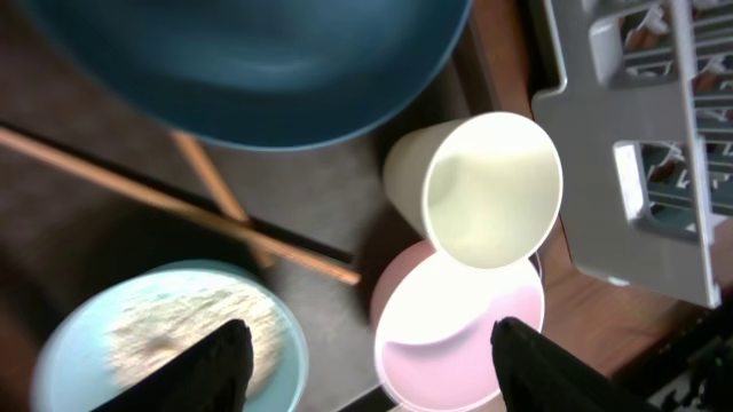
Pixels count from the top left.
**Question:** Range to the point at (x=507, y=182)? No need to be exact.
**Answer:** The point at (x=507, y=182) sits 208 mm from the camera.

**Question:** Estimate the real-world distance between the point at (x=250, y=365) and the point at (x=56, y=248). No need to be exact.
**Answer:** The point at (x=250, y=365) and the point at (x=56, y=248) are 169 mm apart.

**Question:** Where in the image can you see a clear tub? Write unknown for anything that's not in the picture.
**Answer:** unknown

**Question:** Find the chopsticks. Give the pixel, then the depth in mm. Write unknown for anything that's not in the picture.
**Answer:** (x=173, y=206), 207 mm

